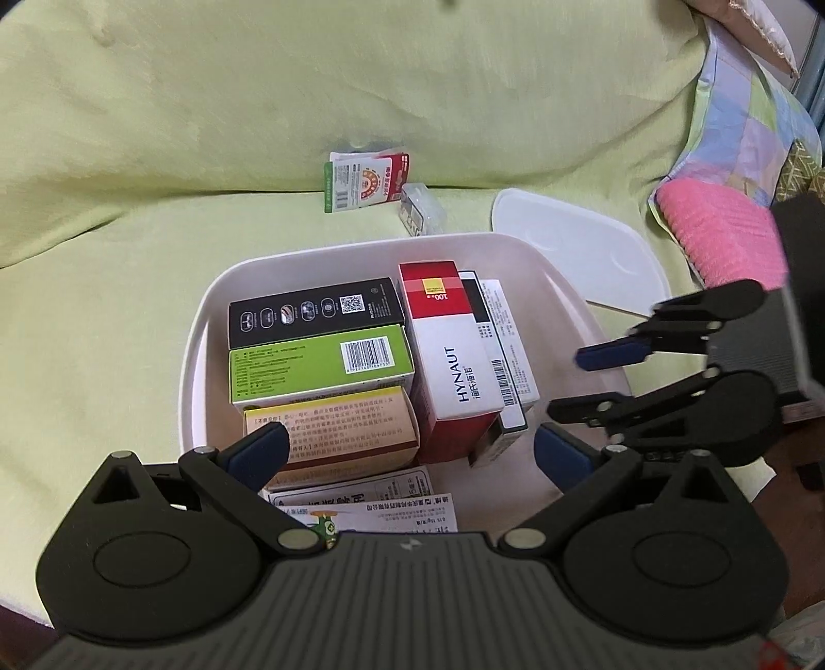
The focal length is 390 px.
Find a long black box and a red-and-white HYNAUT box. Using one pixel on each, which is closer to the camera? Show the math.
Long black box: at (325, 310), depth ≈ 26.7 cm
Red-and-white HYNAUT box: at (457, 396), depth ≈ 23.4 cm
Depths: 23.4 < 26.7
Closer to the camera: red-and-white HYNAUT box
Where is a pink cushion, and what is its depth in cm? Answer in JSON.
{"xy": [728, 236], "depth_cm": 48.8}
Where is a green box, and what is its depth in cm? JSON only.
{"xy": [322, 366], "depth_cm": 24.2}
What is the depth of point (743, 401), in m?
0.123
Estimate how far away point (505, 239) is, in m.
0.316
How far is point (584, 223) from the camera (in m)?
0.559
